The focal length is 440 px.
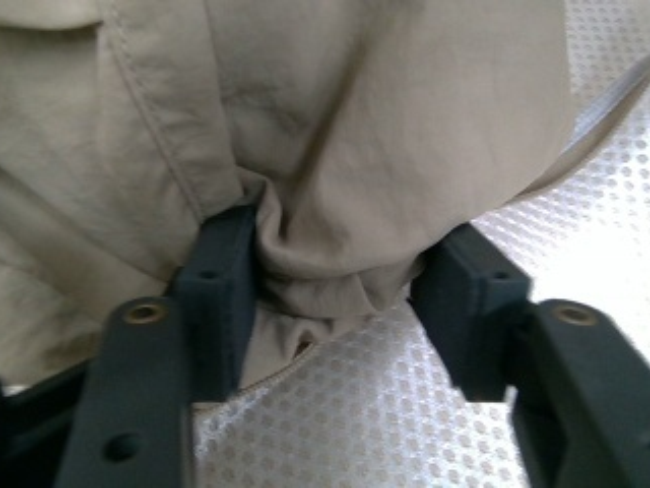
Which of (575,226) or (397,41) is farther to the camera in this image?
(575,226)

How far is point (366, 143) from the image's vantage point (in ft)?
0.26

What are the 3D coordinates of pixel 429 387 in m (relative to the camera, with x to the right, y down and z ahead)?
(0.025, 0.034, 0.105)

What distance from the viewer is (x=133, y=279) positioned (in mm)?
90

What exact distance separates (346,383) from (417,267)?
0.03m

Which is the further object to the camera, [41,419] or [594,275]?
[594,275]

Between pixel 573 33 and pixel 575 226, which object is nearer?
pixel 575 226

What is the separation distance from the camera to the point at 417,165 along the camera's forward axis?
80 millimetres

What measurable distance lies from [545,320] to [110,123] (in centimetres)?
7.7

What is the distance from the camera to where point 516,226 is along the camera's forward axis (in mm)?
123

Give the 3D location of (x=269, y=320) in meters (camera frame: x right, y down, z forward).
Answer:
(-0.012, 0.016, 0.093)

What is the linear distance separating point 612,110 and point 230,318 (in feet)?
0.44

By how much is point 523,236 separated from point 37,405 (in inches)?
4.55

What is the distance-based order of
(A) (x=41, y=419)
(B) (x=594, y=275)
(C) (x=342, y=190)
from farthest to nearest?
(B) (x=594, y=275) → (C) (x=342, y=190) → (A) (x=41, y=419)

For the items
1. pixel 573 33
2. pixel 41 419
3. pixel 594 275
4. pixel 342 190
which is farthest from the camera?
pixel 573 33

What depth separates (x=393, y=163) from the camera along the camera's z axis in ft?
0.26

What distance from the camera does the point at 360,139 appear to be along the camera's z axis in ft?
0.26

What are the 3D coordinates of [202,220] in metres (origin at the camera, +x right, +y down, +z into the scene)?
(-0.024, -0.005, 0.086)

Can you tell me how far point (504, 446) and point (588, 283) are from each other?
0.168ft

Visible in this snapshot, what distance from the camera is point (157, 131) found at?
0.07 metres

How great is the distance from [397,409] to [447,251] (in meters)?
0.04

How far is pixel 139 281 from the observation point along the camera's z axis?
0.09 metres

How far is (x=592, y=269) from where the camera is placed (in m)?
0.12
